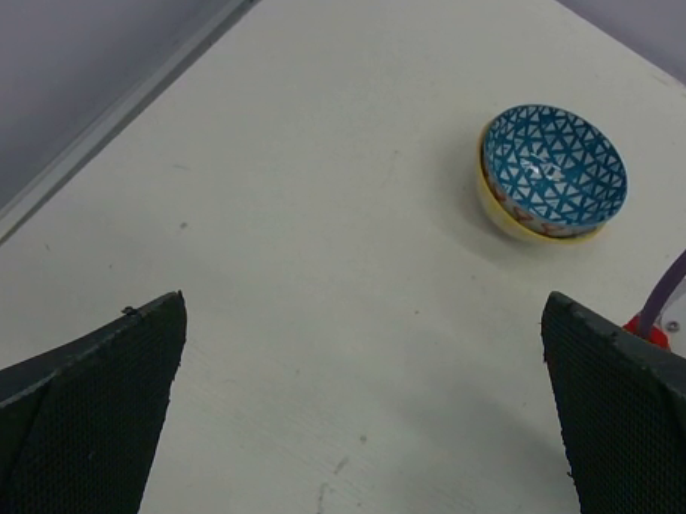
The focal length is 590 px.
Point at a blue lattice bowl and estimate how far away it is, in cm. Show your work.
Location: (555, 174)
Edge pixels: (498, 116), (605, 223)
Size in pixels = √((605 − 498)² + (223 − 116)²) = 151 px
True size ≈ 11.7 cm
Distance from the camera = focal length × true size / size in pixels = 590 × 11.7 / 151 = 45.7 cm
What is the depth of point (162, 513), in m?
0.335
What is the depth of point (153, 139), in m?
0.437
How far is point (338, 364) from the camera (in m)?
0.404
